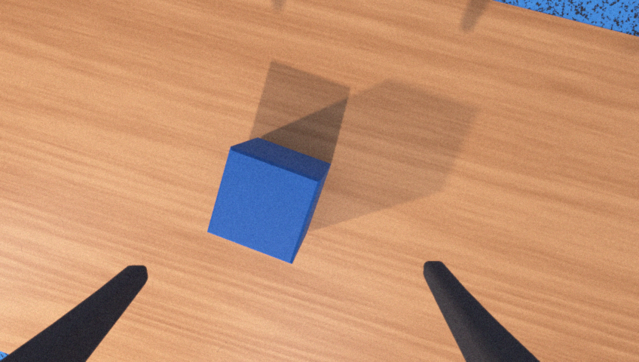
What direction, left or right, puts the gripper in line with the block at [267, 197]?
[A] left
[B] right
A
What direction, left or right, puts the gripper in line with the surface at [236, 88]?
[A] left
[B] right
A
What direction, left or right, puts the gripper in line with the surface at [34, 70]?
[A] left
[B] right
A
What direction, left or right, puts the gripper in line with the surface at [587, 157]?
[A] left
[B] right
B
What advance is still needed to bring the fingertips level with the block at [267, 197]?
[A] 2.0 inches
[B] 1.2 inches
A
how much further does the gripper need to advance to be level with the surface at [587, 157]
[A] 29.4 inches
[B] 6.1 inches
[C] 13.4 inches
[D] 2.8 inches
D
